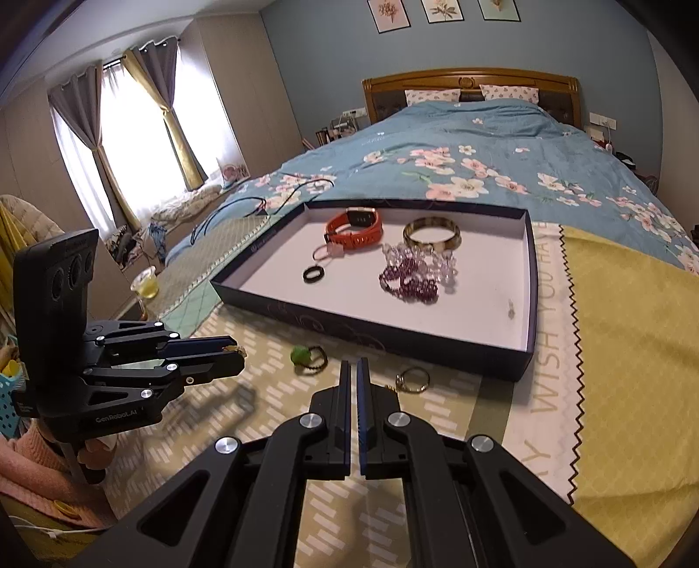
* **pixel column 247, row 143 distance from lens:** 81.3 inches.
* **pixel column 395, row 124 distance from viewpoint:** 55.2 inches.
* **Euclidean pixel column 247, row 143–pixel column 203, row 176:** 20.5 inches.
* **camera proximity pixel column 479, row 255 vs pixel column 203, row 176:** Pixel column 479, row 255.
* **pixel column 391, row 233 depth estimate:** 11.7 inches.
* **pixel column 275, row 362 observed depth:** 8.0 inches.
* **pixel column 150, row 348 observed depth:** 6.1 inches.
